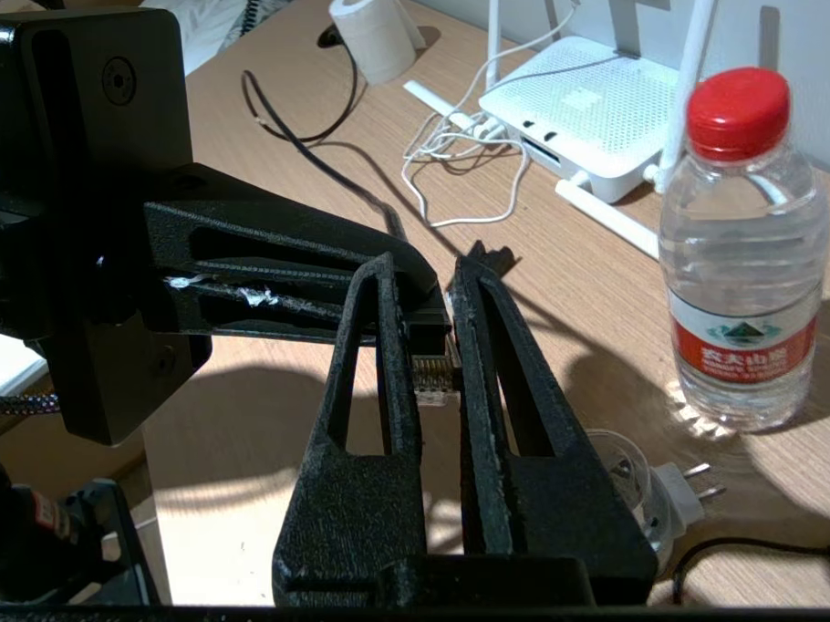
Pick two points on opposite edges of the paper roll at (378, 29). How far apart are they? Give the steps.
Physical size ≈ 8.3 cm
Edge pixels: (347, 47), (408, 13)
Size in the image = √((408 − 347)² + (47 − 13)²) = 70 px
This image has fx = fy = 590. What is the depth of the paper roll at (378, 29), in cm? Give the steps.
Distance from the camera = focal length × physical size / size in the image = 590 × 8.3 / 70 = 70.0 cm
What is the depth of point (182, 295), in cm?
16.5
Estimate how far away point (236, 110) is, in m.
0.855
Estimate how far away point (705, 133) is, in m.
0.216
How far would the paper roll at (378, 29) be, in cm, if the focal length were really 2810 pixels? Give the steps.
Distance from the camera = focal length × physical size / size in the image = 2810 × 8.3 / 70 = 333.2 cm
